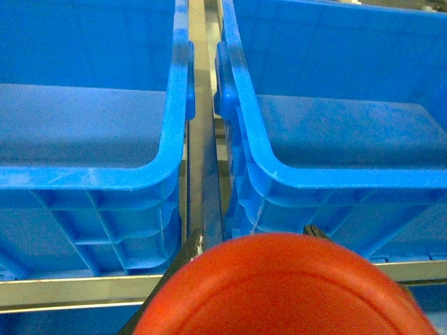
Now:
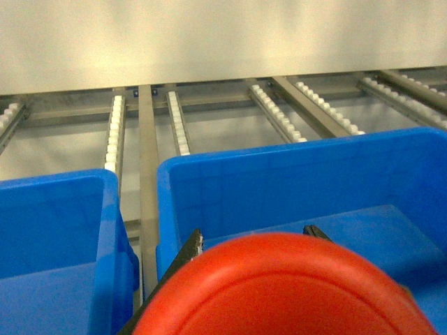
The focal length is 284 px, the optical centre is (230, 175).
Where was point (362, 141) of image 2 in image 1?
[414, 14]
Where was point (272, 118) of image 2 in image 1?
hidden
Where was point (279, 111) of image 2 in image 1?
hidden
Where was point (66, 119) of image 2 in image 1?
out of view
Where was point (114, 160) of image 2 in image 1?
hidden
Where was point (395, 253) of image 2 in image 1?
[412, 138]
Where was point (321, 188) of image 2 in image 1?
[359, 64]
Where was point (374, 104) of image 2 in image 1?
hidden
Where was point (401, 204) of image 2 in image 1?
[430, 103]
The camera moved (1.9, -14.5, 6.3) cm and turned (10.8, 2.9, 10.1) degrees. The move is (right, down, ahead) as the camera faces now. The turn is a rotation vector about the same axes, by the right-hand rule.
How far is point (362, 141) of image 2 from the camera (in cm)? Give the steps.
Same point in image 1: (414, 14)
Lens distortion: small
With the camera's turn undone = (414, 14) rotated by (-10.8, -2.9, -10.1) degrees = (356, 57)
Parallax in y = 57 - 141 = -84 px
Pixels from centre = 57 - 175 = -118 px
Depth = (focal length · move down - pixels from centre · move ahead) / parallax = (284 · (-14.5) - (-118) · 6.3) / (-84) = (-4118 - (-743.4)) / (-84) = -3374.6 / (-84) = 40.2 cm
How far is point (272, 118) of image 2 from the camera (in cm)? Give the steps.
Same point in image 1: hidden, so can't triangulate
Estimated depth ≈ 83.1 cm
